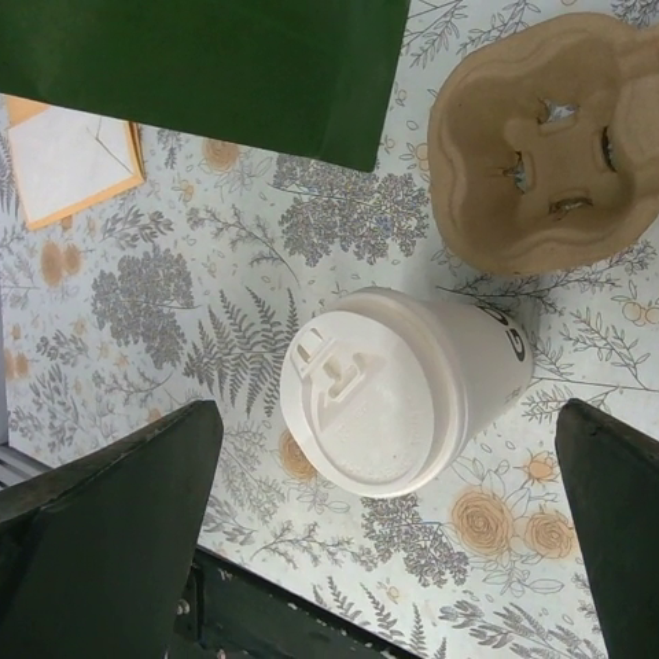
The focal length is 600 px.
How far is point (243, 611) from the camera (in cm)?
48.9
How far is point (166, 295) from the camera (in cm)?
50.2
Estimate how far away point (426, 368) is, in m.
0.223
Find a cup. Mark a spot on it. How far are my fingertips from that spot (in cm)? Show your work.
Where the fingertips would meet: at (385, 409), depth ~ 14.9 cm
Cup: at (405, 370), depth ~ 22.7 cm
Forward = object depth - fingertip depth = 22.7 - 14.9 = 7.8 cm
Right of the fingertips ~ 0.7 cm
Down from the fingertips ~ -0.5 cm
Straight-line distance = sqrt(forward**2 + right**2 + down**2) = sqrt(7.8**2 + 0.7**2 + (-0.5)**2) = 7.8 cm
